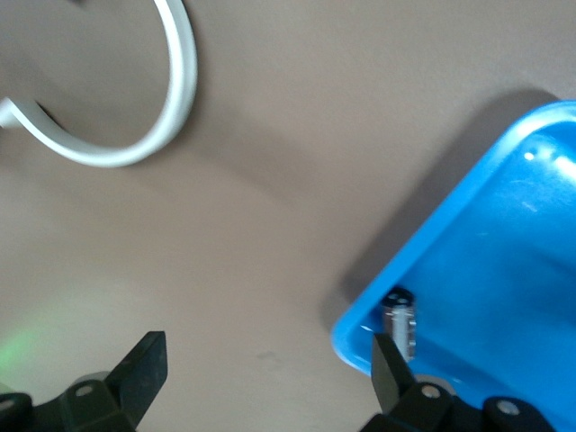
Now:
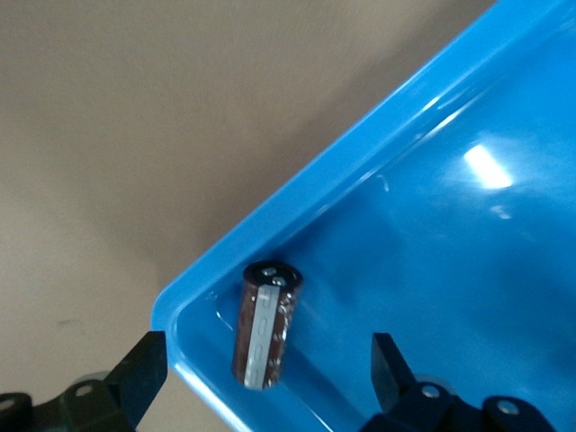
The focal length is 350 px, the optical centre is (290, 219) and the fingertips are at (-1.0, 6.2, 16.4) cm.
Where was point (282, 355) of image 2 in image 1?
[415, 340]
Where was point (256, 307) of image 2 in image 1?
[393, 319]
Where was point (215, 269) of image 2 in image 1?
[363, 306]
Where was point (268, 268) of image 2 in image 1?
[392, 294]
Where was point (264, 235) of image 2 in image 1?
[392, 282]
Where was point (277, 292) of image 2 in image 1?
[403, 307]
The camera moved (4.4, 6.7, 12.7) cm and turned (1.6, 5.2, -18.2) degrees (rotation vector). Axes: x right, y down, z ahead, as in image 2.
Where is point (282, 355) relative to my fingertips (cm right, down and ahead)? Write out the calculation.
Same point in image 1: (415, 340)
Lens distortion: small
Without the rotation = (415, 340) rotated by (-1.6, -5.2, 18.2) degrees = (337, 376)
Parallax in x = 337 − 282 = 55 px
Pixels from centre = 337 − 290 = 47 px
Depth = (focal length × move right − pixels from centre × move ahead) / parallax = (350 × 4.4 − 47 × 12.7) / 55 = (1540 − 596.9) / 55 = 943.1 / 55 = 17.1 cm
Right of the camera = (x − centre x) × depth / focal length = (282 − 290) × 17.1 / 350 = -0.4 cm
Down from the camera = (y − centre y) × depth / focal length = (355 − 219) × 17.1 / 350 = 6.6 cm
Offset = (right, down, depth) − fingertips = (-0.4, 6.6, 17.1) − (-1.0, 6.2, 16.4) = (0.6, 0.4, 0.7) cm
Between the fingers? maybe
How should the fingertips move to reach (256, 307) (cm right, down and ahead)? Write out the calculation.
Same point in image 1: (393, 319)
Lens distortion: small
Without the rotation = (393, 319) rotated by (-1.6, -5.2, 18.2) degrees = (323, 350)
Parallax in x = 323 − 256 = 67 px
Pixels from centre = 323 − 290 = 33 px
Depth = (focal length × move right − pixels from centre × move ahead) / parallax = (350 × 4.4 − 33 × 12.7) / 67 = (1540 − 419.1) / 67 = 1120.9 / 67 = 16.7 cm
Right of the camera = (x − centre x) × depth / focal length = (256 − 290) × 16.7 / 350 = -1.6 cm
Down from the camera = (y − centre y) × depth / focal length = (307 − 219) × 16.7 / 350 = 4.2 cm
Offset = (right, down, depth) − fingertips = (-1.6, 4.2, 16.7) − (-1.0, 6.2, 16.4) = (-0.6, -2.0, 0.3) cm
Between the fingers? no
